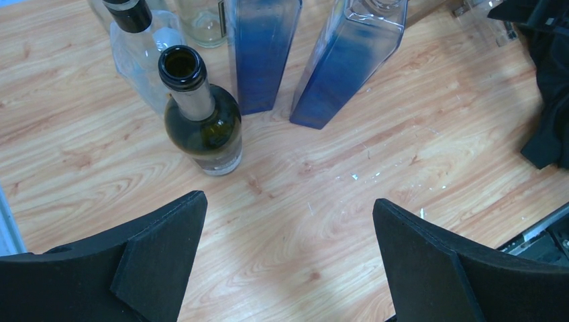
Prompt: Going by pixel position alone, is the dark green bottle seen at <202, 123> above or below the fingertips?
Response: above

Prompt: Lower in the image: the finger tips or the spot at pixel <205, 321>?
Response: the spot at pixel <205, 321>

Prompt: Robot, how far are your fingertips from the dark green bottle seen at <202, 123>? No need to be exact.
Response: 14 centimeters

